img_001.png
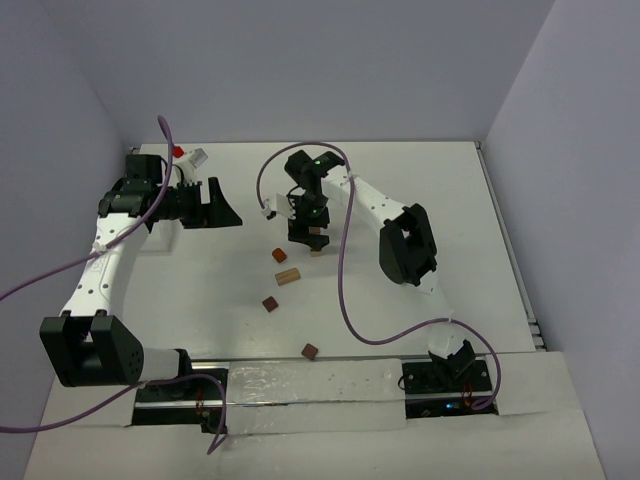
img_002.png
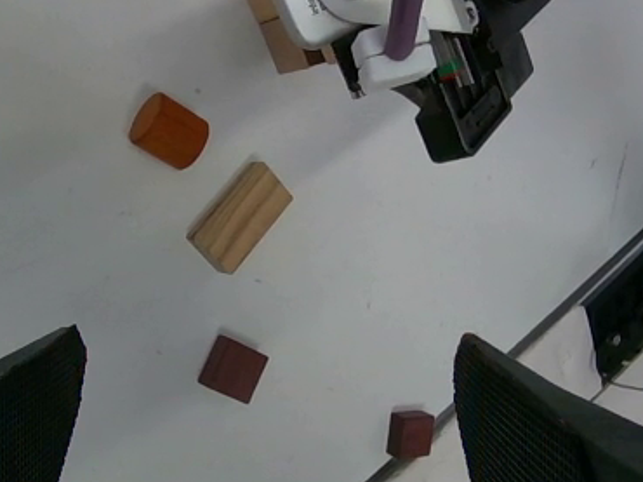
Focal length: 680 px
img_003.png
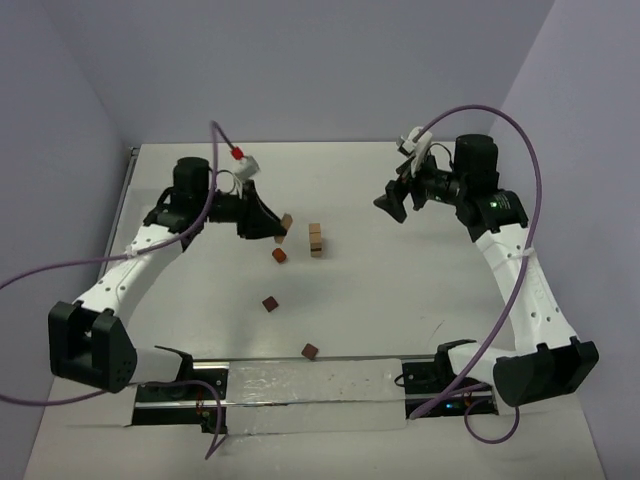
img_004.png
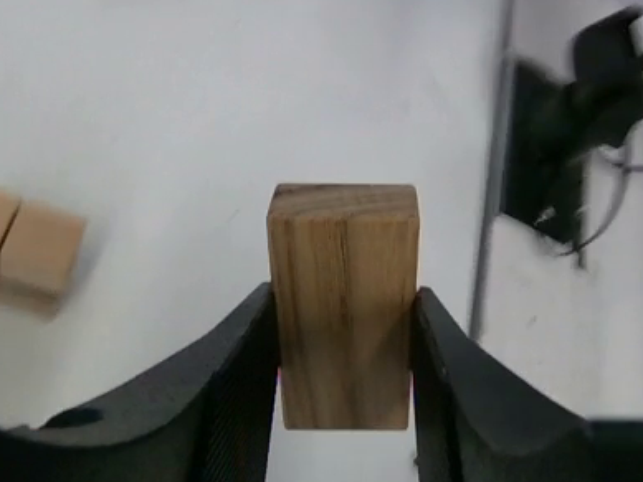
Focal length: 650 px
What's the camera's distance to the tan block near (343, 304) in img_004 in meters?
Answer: around 0.138 m
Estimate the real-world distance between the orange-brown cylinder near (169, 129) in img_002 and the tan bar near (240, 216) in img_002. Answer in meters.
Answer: around 0.065 m
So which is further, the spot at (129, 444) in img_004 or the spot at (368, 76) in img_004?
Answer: the spot at (368, 76) in img_004
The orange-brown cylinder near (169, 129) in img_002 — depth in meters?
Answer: around 0.333 m
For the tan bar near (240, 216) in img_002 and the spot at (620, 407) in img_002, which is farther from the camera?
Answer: the spot at (620, 407) in img_002
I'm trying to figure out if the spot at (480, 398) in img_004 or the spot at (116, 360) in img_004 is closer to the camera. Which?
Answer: the spot at (480, 398) in img_004
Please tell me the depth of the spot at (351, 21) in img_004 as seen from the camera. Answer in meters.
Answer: around 0.590 m
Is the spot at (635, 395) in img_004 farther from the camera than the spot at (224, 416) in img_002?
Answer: yes
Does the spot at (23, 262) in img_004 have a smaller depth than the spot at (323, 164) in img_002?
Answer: yes
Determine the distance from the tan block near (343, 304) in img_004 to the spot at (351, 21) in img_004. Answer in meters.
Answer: around 0.501 m
